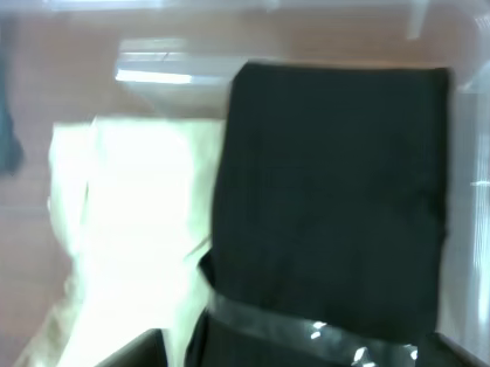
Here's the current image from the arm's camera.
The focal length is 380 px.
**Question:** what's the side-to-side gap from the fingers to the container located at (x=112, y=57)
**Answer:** left 0.157m

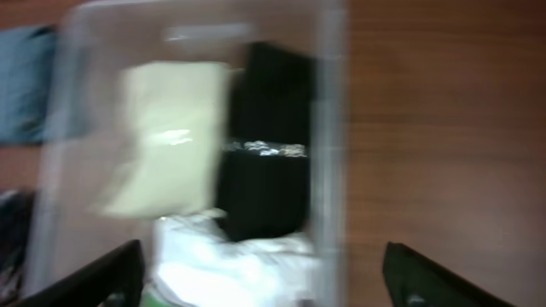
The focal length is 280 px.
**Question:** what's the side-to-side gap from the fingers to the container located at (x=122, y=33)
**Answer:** left 0.165m

